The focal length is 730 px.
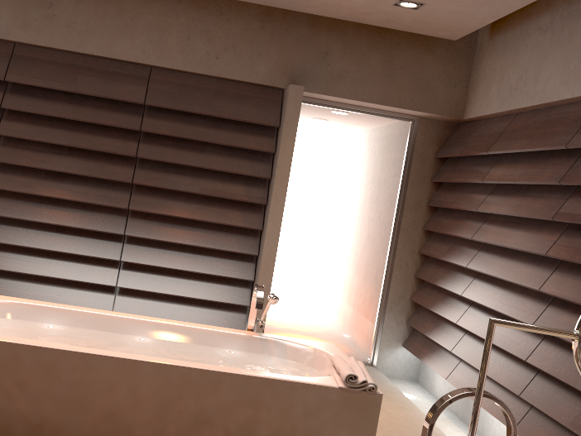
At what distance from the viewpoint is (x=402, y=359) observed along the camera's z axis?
5.90 meters

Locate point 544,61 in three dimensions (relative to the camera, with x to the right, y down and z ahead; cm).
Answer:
(150, -92, 446)

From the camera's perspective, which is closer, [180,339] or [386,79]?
[180,339]

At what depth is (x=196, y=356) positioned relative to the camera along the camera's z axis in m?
3.43

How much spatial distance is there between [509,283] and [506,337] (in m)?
0.36

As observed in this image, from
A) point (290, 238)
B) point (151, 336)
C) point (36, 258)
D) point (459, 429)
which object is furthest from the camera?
point (290, 238)

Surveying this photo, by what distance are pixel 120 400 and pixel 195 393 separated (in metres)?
0.30

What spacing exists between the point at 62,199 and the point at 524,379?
3287 mm

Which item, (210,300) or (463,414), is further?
(210,300)

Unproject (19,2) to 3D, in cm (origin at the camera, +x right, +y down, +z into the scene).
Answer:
(-191, -152, 507)

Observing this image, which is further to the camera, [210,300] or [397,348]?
[397,348]

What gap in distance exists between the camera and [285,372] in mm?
3436

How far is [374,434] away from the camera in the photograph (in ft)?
9.95

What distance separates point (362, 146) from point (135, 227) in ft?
6.15

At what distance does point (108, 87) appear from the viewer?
516cm

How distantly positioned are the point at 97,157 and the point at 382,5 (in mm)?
2226

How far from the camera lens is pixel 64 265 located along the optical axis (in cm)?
519

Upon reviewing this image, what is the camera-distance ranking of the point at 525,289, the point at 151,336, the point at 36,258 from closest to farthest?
1. the point at 151,336
2. the point at 525,289
3. the point at 36,258

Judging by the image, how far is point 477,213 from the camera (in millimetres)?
5102

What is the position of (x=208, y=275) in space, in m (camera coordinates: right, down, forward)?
(-0.61, 0.43, 5.39)

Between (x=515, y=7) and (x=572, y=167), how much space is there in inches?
41.1

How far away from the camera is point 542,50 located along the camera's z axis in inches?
178

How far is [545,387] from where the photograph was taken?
381cm
